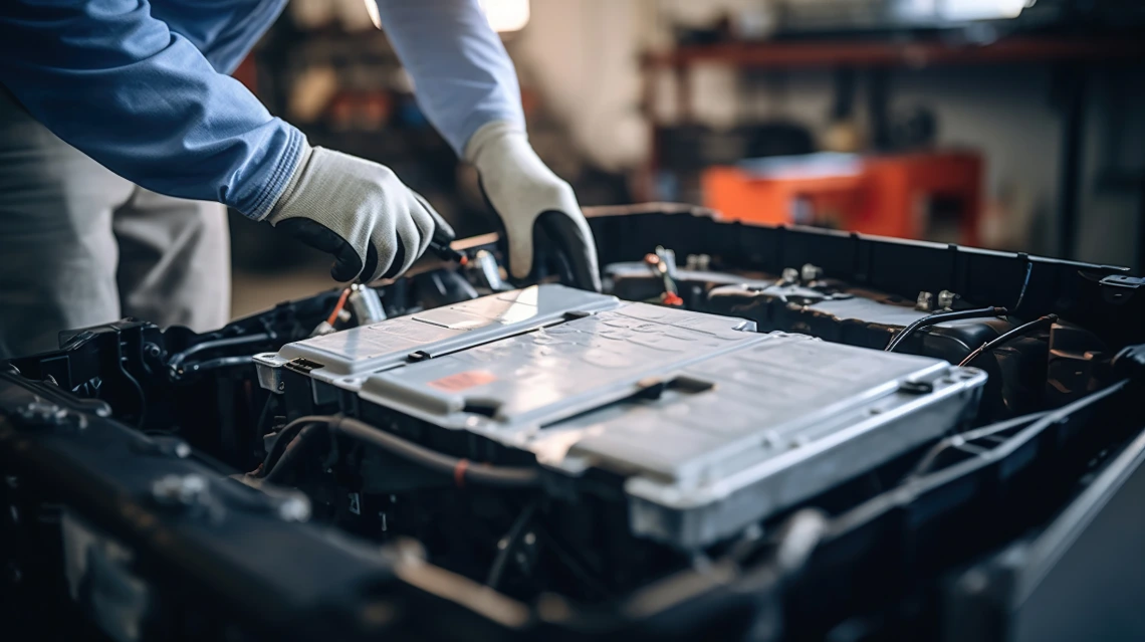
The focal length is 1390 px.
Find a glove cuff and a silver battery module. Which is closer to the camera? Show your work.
Glove cuff: pixel (292, 182), depth: about 131.5 cm
Silver battery module: pixel (681, 406), depth: about 99.7 cm
Comparison: 99.7 < 131.5
Closer: silver battery module
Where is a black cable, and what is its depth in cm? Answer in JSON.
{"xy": [400, 450], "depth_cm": 99.9}
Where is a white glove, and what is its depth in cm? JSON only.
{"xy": [355, 214], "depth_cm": 131.8}
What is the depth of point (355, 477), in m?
1.094
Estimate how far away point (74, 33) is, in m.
1.266
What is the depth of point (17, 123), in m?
1.529
